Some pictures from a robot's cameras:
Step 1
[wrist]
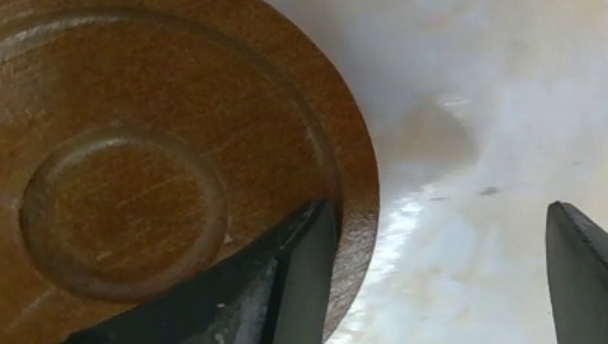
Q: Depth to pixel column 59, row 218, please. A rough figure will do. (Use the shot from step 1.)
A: 15 centimeters
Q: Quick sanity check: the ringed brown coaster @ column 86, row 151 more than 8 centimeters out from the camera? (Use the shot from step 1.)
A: yes
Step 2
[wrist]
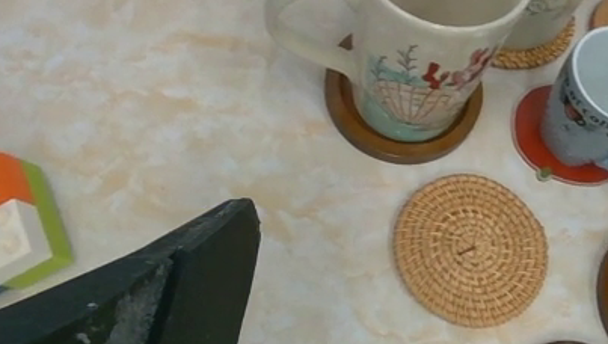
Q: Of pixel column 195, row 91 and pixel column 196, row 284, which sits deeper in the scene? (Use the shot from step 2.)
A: pixel column 195, row 91
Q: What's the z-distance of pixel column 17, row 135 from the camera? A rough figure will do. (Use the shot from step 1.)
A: 14 centimeters
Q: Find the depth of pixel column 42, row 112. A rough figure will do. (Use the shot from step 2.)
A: 44 centimeters
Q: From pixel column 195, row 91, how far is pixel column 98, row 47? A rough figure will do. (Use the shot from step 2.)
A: 7 centimeters
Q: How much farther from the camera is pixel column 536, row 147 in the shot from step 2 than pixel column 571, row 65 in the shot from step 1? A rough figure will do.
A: 27 centimeters
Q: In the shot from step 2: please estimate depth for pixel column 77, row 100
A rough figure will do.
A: 45 centimeters
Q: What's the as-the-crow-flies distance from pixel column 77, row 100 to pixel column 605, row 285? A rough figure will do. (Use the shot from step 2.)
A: 36 centimeters
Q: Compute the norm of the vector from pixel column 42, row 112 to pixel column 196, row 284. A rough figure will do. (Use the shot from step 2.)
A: 36 centimeters
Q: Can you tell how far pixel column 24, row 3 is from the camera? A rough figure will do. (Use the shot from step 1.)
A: 13 centimeters
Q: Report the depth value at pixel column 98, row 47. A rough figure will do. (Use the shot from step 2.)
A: 46 centimeters
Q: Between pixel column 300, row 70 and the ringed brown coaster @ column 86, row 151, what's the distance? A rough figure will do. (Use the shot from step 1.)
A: 5 centimeters
